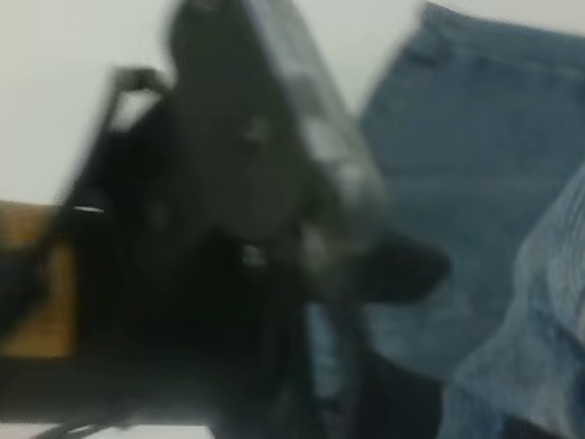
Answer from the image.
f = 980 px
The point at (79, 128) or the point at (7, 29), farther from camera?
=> The point at (7, 29)
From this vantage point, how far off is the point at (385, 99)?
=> 44.5 cm
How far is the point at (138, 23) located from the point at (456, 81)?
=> 28.5 cm
